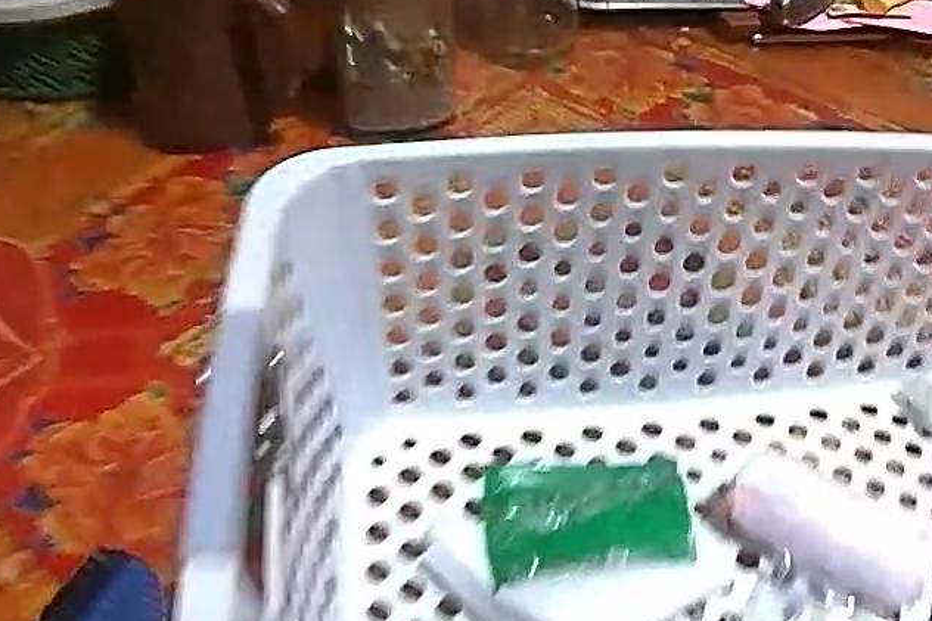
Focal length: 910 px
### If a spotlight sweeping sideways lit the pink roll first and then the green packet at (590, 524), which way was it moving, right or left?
left

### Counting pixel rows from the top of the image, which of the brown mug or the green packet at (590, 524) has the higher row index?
the green packet

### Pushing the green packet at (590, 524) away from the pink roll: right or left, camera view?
left

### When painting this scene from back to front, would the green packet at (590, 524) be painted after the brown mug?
yes

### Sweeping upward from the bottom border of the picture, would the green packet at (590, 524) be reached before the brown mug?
yes

